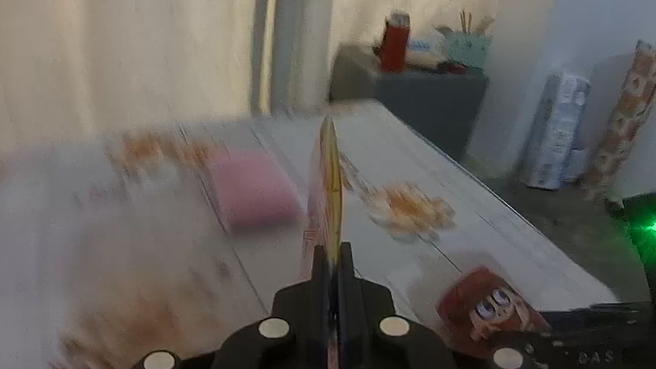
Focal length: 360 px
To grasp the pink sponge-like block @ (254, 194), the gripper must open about 8 cm.
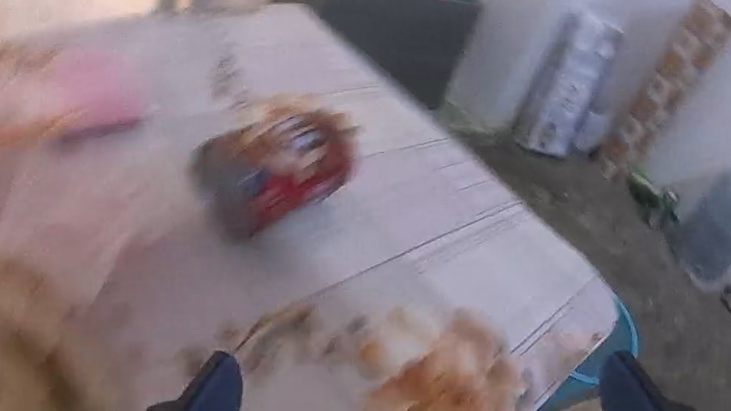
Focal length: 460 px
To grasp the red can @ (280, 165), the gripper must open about 6 cm.
